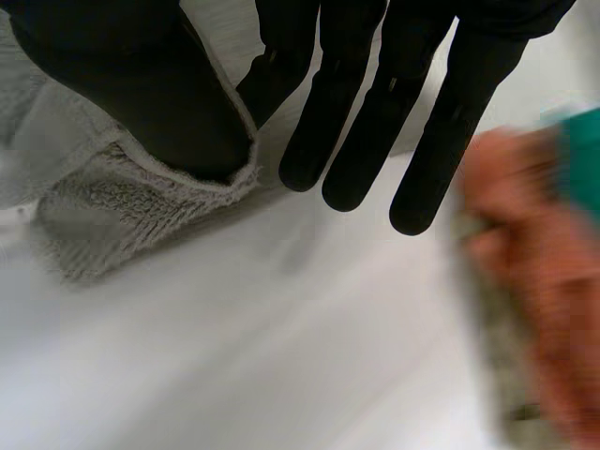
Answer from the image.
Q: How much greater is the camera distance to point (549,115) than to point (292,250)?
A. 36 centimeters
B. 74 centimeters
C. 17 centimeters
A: C
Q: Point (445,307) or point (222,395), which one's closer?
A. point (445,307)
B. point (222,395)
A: B
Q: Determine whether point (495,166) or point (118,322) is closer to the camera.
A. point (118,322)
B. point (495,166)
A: A
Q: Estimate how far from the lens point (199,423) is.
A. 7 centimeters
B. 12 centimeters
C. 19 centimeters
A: C
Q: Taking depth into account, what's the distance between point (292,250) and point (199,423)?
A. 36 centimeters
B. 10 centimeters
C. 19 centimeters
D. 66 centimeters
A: B
